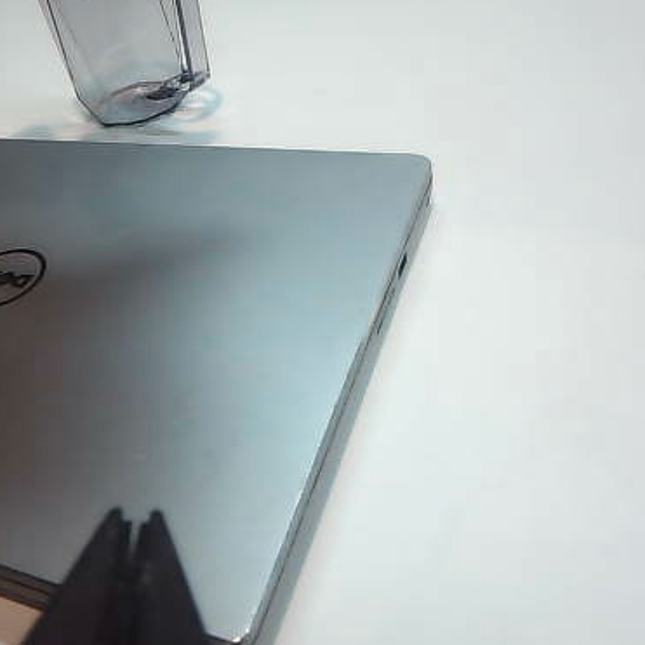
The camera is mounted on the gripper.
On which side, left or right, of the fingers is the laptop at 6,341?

left

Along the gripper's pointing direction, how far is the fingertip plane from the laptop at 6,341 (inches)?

6.8

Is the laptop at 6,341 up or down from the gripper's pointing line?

down

